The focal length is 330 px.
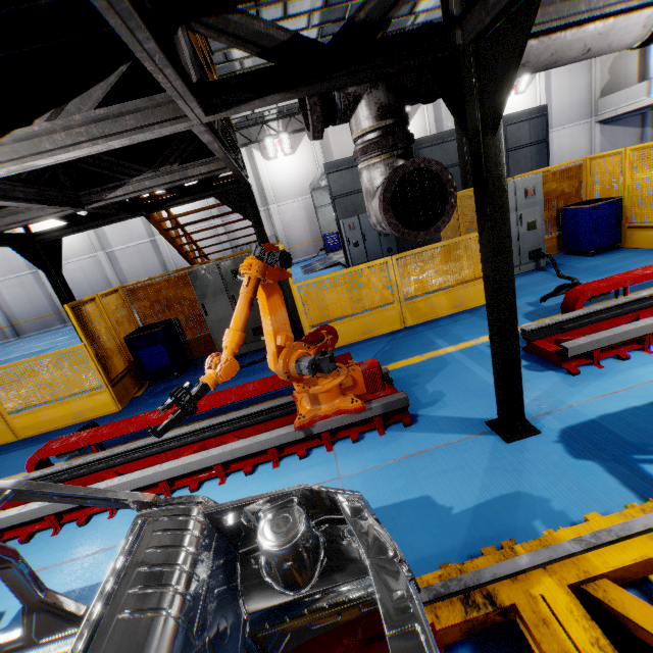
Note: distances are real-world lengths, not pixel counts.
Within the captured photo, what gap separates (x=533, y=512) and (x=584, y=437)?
3.50ft

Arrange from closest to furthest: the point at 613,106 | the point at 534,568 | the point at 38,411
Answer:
the point at 534,568
the point at 38,411
the point at 613,106

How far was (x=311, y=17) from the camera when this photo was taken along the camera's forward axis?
11.6 m

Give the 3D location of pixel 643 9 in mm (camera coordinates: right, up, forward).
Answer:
(2519, 2519, 2596)

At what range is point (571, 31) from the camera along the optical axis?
2.58m

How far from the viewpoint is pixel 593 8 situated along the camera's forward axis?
2441mm

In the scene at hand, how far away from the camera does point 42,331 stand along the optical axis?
76.2 ft

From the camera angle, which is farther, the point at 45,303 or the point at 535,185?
the point at 45,303

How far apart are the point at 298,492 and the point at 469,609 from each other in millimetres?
1214

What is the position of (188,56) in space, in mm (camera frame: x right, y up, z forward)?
(-930, 1815, 2195)

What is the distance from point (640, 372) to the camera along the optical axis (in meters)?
3.72

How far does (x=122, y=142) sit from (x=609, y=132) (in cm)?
3387

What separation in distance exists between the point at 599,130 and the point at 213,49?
27065 mm

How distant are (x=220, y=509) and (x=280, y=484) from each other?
6.15ft

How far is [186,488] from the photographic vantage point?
387cm

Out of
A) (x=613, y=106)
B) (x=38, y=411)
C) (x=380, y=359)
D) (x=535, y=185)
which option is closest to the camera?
(x=380, y=359)

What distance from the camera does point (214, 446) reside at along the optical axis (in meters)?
4.39

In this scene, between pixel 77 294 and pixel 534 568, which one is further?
pixel 77 294

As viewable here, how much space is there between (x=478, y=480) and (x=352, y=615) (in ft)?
5.77

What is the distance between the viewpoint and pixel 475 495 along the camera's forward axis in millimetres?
2828

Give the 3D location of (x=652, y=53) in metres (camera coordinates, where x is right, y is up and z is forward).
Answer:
(22.68, 18.99, 22.72)

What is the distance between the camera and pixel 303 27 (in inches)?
479

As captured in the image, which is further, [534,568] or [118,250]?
[118,250]
